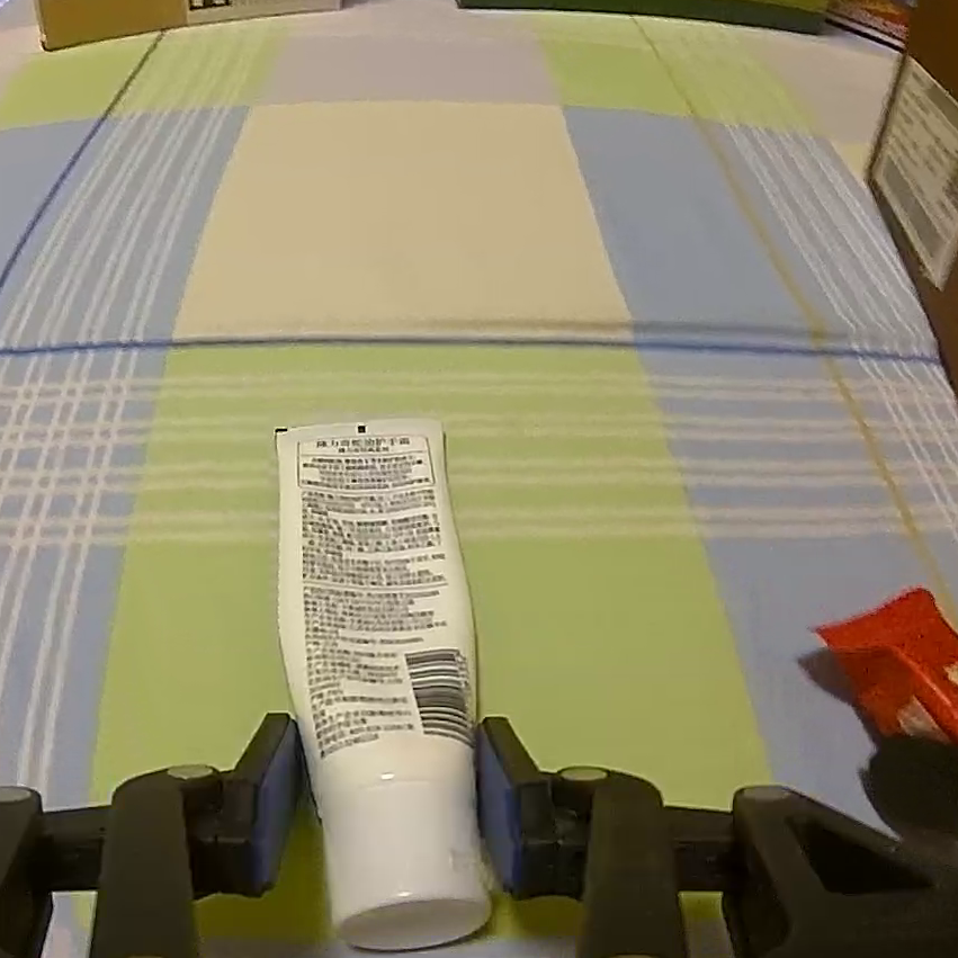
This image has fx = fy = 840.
A grasp on the white tube at pixel (372,593) requires a jaw opening of about 3.4cm.
Going straight from the red packet at pixel (916,674) to the white tube at pixel (372,593) covers 11.9cm.
